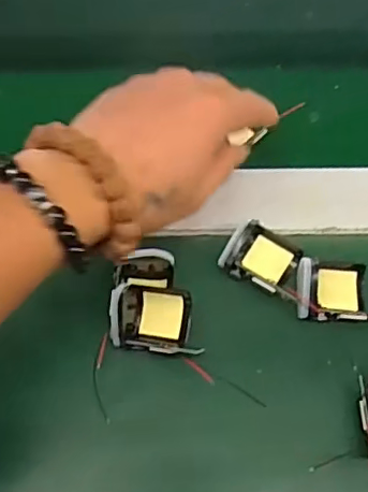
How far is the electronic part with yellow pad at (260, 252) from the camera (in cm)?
37.0
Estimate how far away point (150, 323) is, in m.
0.339
